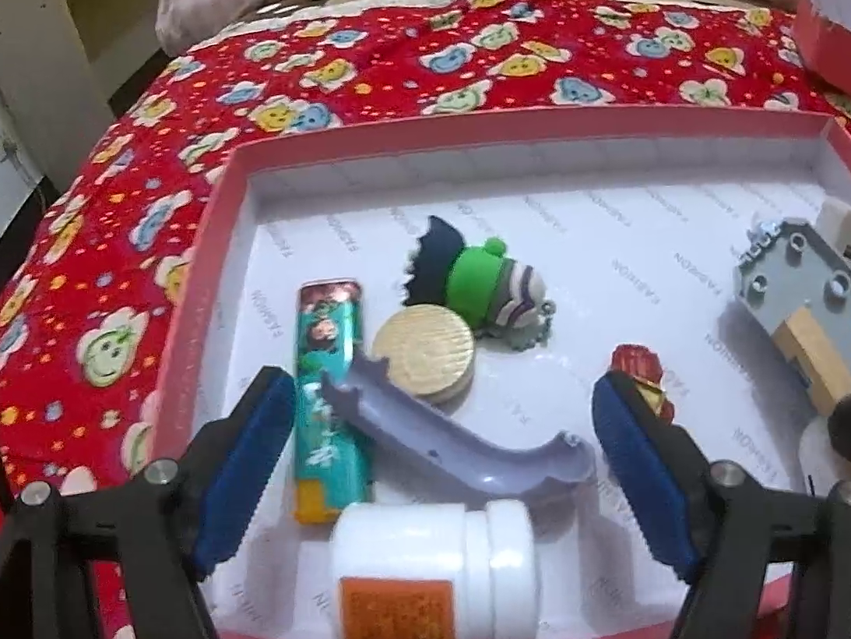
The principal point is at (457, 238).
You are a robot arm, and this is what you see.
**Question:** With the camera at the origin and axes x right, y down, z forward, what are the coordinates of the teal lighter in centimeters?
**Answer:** [-3.0, 5.7, 12.4]

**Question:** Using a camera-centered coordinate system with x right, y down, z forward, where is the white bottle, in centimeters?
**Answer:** [-0.1, 6.5, 7.8]

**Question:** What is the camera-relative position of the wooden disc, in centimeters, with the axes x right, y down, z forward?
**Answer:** [-0.4, 2.8, 14.1]

